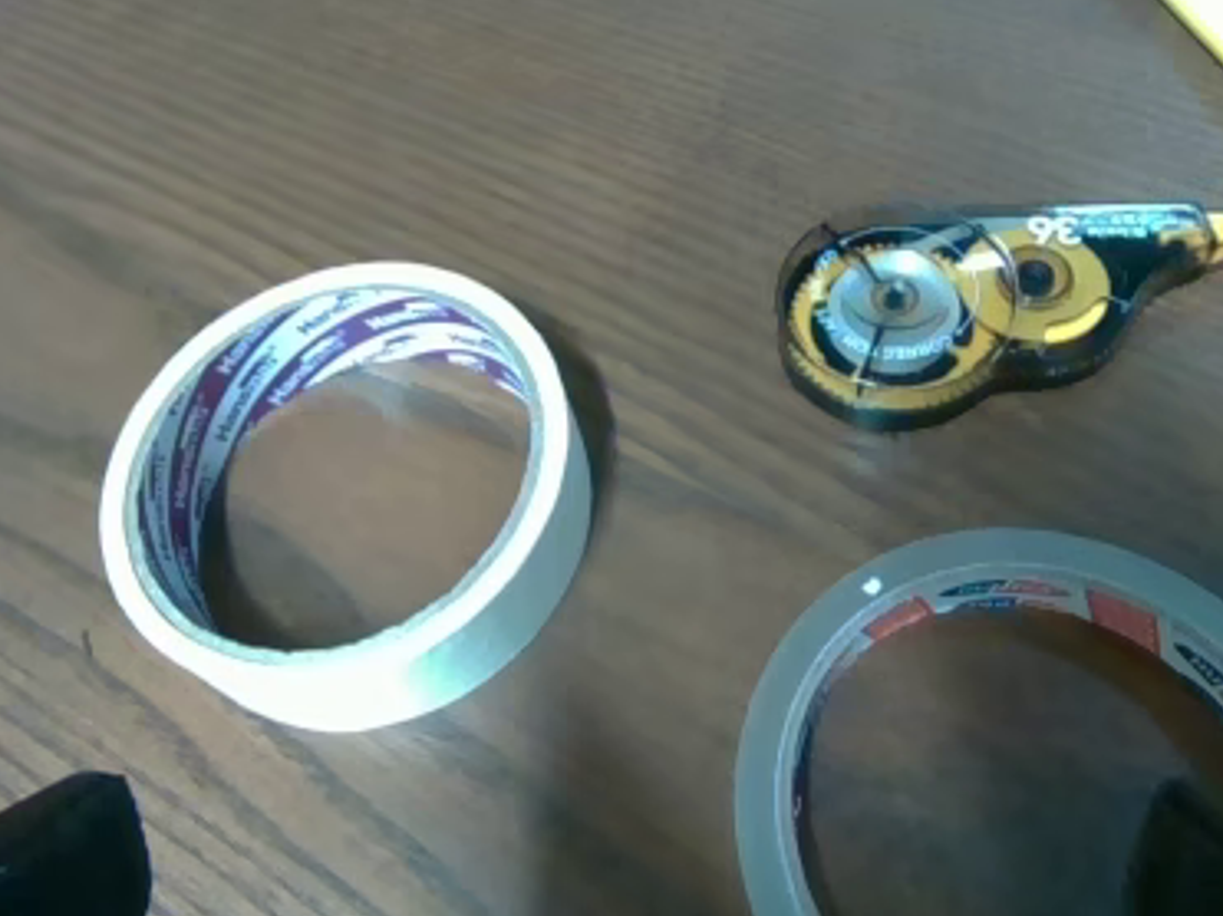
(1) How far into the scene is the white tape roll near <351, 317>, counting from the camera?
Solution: Roughly 9 in.
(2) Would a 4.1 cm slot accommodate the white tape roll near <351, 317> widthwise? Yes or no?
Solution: No.
